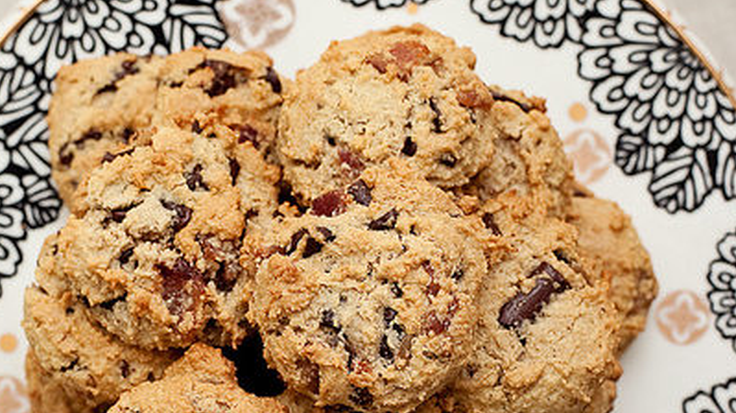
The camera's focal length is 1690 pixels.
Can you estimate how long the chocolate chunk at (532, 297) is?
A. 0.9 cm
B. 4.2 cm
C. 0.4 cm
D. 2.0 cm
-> D. 2.0 cm
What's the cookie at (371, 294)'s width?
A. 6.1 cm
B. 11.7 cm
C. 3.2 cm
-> A. 6.1 cm
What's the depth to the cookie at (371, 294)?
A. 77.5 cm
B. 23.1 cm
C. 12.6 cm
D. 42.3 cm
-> D. 42.3 cm
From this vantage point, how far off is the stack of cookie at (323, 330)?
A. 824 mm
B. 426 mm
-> B. 426 mm
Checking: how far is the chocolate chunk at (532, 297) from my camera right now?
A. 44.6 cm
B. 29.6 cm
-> A. 44.6 cm
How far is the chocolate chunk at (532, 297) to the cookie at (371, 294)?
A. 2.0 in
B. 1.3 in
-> A. 2.0 in
